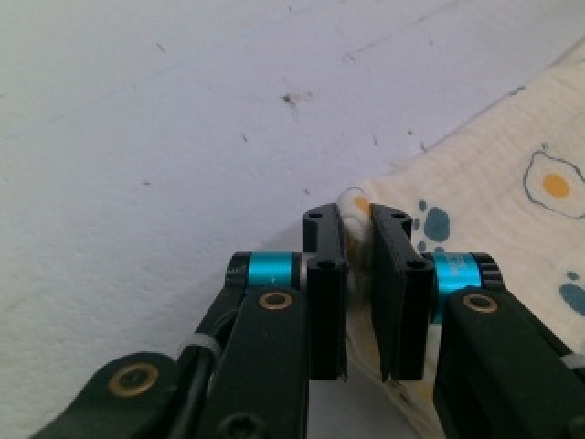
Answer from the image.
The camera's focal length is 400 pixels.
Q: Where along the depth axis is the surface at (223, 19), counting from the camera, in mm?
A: 181
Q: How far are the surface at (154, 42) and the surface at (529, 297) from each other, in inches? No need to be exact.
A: 7
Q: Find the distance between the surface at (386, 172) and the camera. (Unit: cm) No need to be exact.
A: 15
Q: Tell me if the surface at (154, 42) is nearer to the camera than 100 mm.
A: no
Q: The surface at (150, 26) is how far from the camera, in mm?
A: 173
